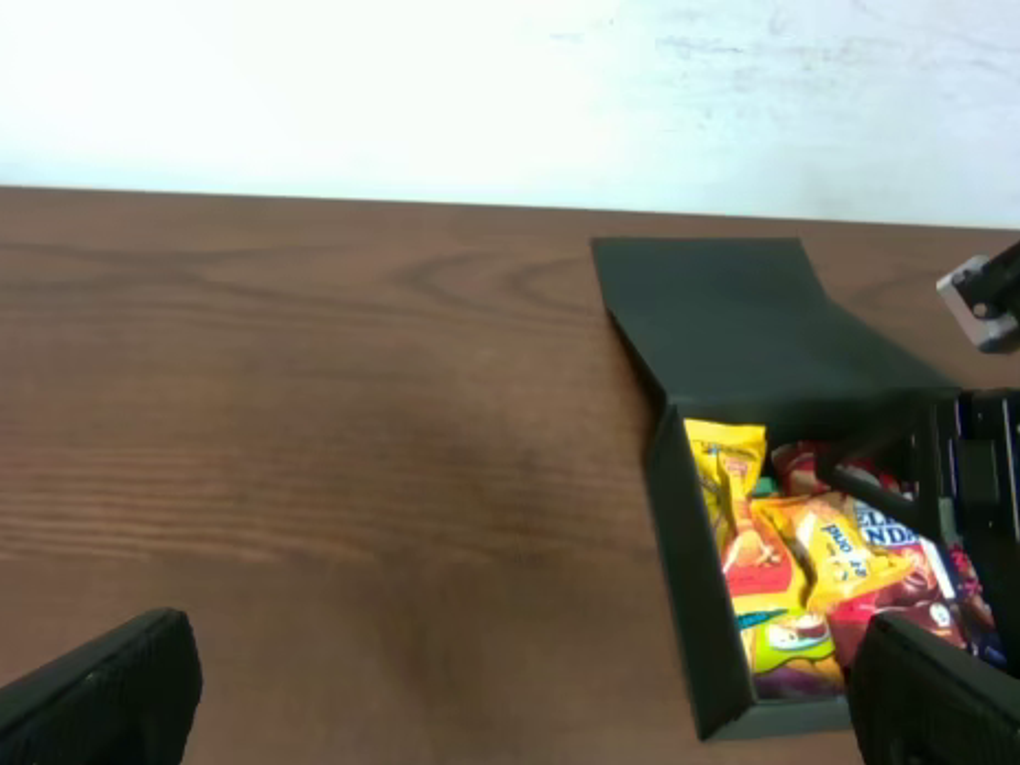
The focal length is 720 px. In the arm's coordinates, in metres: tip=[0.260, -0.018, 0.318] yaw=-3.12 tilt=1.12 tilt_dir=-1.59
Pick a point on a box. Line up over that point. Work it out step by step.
Box: pixel (750, 352)
Spot straight below the gripper: below the picture
Offset right in the picture: about 0.189 m
Offset up in the picture: about 0.305 m
Picture right, in the arm's axes = (cos(yaw), sin(yaw)) = (cos(-3.12), sin(-3.12)) = (-1.000, -0.022)
Picture up, in the arm's axes = (-sin(yaw), cos(yaw)) = (0.022, -1.000)
Move = offset right * picture right + offset up * picture up = 0.189 * (-1.000, -0.022) + 0.305 * (0.022, -1.000) = (-0.182, -0.309) m
Goal = tip + move = (0.260, -0.018) + (-0.182, -0.309) = (0.078, -0.327) m
Length of the move = sqrt((-0.182)^2 + (-0.309)^2) = 0.359 m
Lined up before moving (within 0.02 m)? 0.359 >= 0.02, so no
